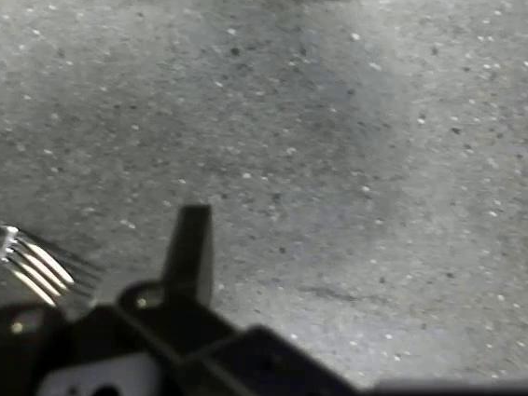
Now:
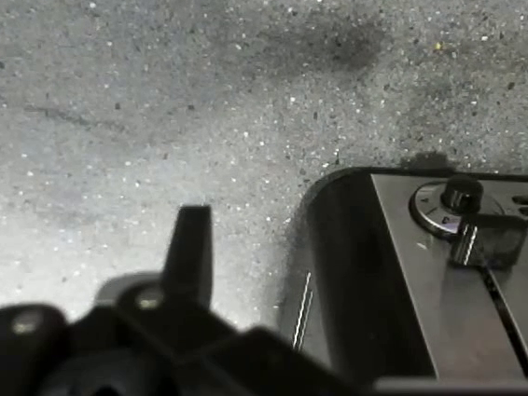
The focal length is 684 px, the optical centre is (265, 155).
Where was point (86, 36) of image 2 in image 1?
[357, 217]
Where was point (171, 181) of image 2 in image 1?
[429, 352]
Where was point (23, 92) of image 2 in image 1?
[299, 275]
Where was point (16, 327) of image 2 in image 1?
on the gripper
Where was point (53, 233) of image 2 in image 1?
out of view
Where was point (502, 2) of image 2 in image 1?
out of view
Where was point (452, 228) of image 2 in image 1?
out of view
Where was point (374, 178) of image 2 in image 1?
out of view
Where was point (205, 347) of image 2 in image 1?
on the gripper
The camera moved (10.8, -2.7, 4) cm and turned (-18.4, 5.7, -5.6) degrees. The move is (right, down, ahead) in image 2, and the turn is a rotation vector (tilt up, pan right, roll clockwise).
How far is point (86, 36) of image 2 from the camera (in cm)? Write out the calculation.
In image 1: (357, 217)
Lens distortion: small
With the camera's turn undone = (357, 217) rotated by (18.4, -5.7, 5.6) degrees = (294, 0)
Disparity in x = 294 - 86 = 208 px
Pixels from centre = 294 - 265 = 29 px
Depth = (focal length * move right - pixels from centre * move ahead) / disparity = (684 * 10.8 - 29 * 4) / 208 = (7387.2 - 116) / 208 = 7271.2 / 208 = 35.0 cm
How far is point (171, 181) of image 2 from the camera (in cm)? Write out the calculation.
In image 1: (429, 352)
Lens distortion: small
With the camera's turn undone = (429, 352) rotated by (18.4, -5.7, 5.6) degrees = (345, 137)
Disparity in x = 345 - 171 = 174 px
Pixels from centre = 345 - 265 = 80 px
Depth = (focal length * move right - pixels from centre * move ahead) / disparity = (684 * 10.8 - 80 * 4) / 174 = (7387.2 - 320) / 174 = 7067.2 / 174 = 40.6 cm
